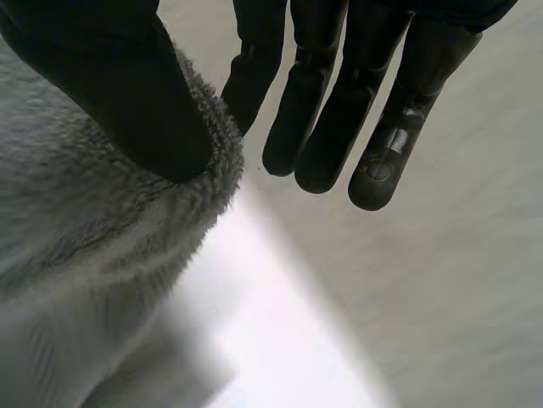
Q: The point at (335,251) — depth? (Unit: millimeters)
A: 601 mm
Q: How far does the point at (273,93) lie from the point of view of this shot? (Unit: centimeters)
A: 61.2 cm
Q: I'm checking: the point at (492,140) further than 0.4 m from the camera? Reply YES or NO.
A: YES
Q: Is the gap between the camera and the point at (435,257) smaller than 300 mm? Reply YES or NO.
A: NO
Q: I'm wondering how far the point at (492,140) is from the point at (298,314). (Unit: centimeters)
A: 38.5 cm
